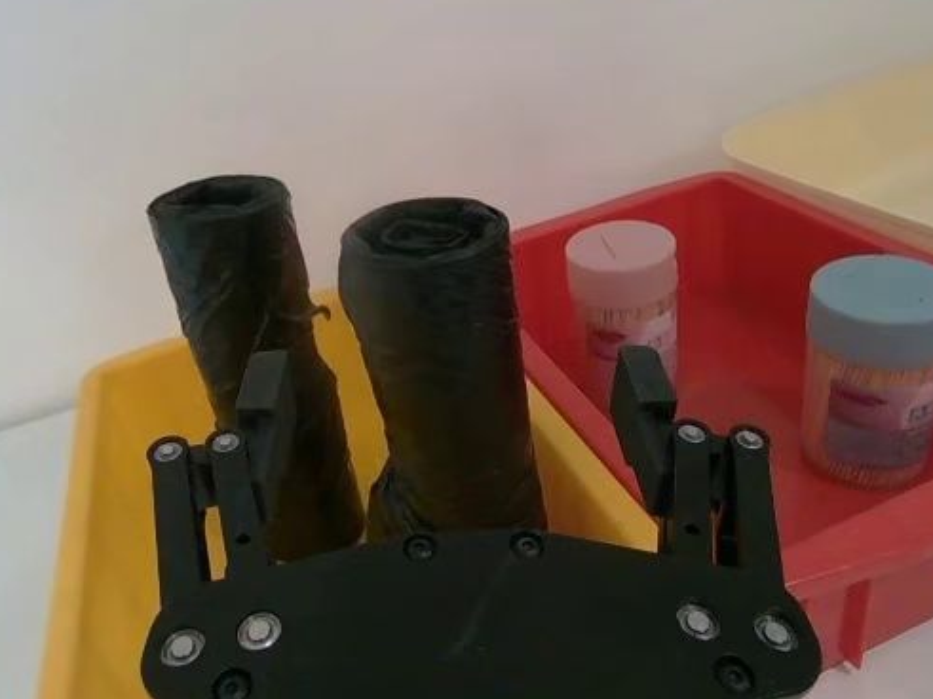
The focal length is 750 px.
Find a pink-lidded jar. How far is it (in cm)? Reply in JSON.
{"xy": [620, 261], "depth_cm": 34.6}
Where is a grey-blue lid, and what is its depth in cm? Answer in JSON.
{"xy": [882, 312], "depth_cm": 27.6}
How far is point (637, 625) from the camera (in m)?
0.108
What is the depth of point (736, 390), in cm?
38.2
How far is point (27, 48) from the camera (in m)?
0.361
